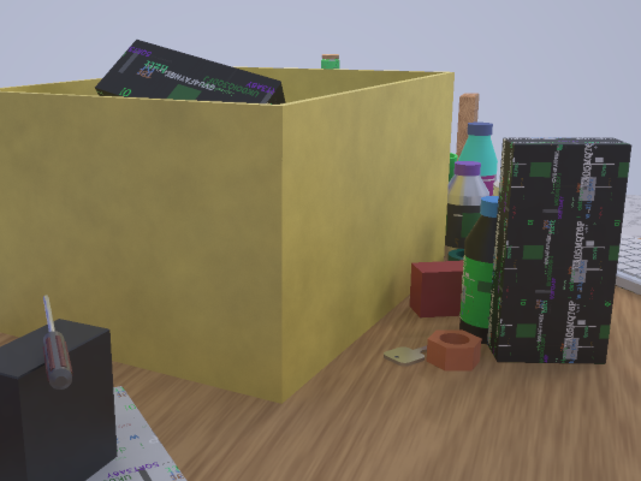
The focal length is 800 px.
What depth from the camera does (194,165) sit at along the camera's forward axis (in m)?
0.581

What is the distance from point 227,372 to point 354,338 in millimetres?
145

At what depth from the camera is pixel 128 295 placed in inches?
25.13

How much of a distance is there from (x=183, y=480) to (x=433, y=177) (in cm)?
51.1

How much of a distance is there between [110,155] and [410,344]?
30.6cm

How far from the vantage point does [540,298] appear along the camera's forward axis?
0.667 meters

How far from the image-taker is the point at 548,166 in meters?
0.638

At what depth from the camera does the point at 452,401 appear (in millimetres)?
610

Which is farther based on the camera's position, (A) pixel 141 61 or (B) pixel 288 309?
(A) pixel 141 61

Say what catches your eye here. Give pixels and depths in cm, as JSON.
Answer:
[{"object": "box", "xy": [557, 248], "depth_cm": 65.6}, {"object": "block", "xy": [437, 289], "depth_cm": 77.4}, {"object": "key", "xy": [405, 355], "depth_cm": 68.3}]

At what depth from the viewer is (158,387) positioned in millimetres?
617

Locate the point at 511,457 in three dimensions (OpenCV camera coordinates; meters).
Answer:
(0.124, 0.141, 0.534)

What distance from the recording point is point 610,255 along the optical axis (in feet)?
2.159

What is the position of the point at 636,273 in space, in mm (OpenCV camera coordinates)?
(329, 35, 871)

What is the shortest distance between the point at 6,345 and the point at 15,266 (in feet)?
0.973

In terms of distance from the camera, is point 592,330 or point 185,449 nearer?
point 185,449

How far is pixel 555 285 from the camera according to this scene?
664 millimetres
